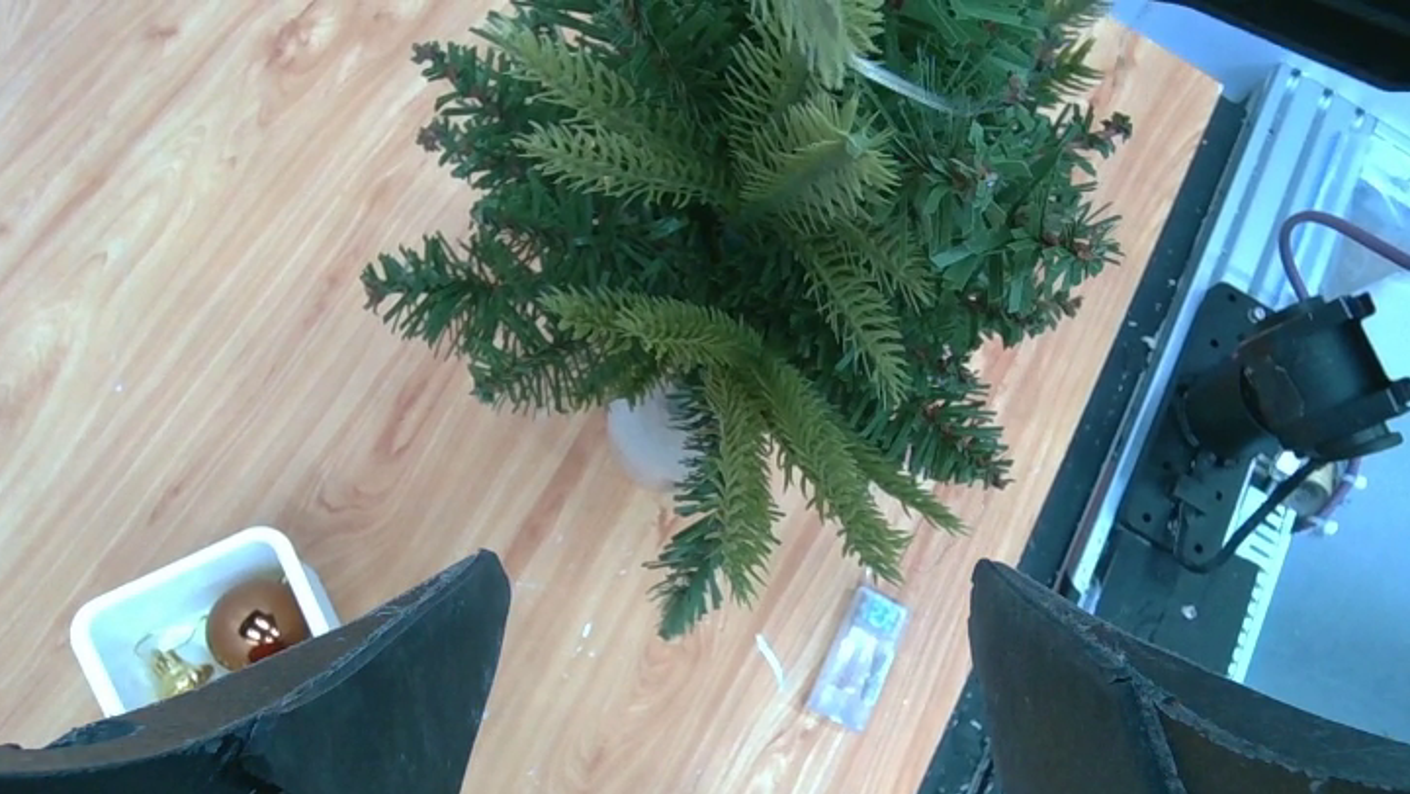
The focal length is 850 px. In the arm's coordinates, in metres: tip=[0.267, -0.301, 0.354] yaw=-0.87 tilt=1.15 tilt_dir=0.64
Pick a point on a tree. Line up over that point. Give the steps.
Tree: at (785, 214)
Where the gripper would land: (652, 661)
Error right in the image ~ 0.013 m
Error up in the image ~ 0.082 m
Image right, in the arm's axes = (cos(yaw), sin(yaw)) = (cos(-0.87), sin(-0.87)) = (0.645, -0.764)
Image up, in the arm's axes = (-sin(yaw), cos(yaw)) = (0.764, 0.645)
Move = error right * image right + error up * image up = 0.013 * (0.645, -0.764) + 0.082 * (0.764, 0.645) = (0.071, 0.043) m
New position = tip + move = (0.267, -0.301) + (0.071, 0.043) = (0.338, -0.258) m
Length of the move = sqrt(0.071**2 + 0.043**2) = 0.083 m
Lined up already (within 0.02 m)? 0.083 >= 0.02, so no
